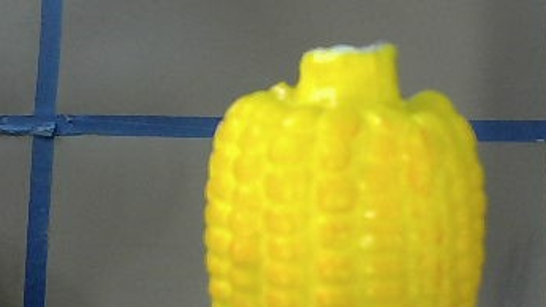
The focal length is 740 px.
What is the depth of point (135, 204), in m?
0.34
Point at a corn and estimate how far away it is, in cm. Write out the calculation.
Position in the image: (347, 201)
Edge pixels: (209, 275), (480, 275)
Span in pixels = 480 - 209 = 271 px
Physical span ≈ 5.0 cm
Distance from the camera = focal length * physical span / span in pixels = 740 * 5.0 / 271 = 13.7 cm
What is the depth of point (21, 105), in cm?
34.8
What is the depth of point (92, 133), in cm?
34.6
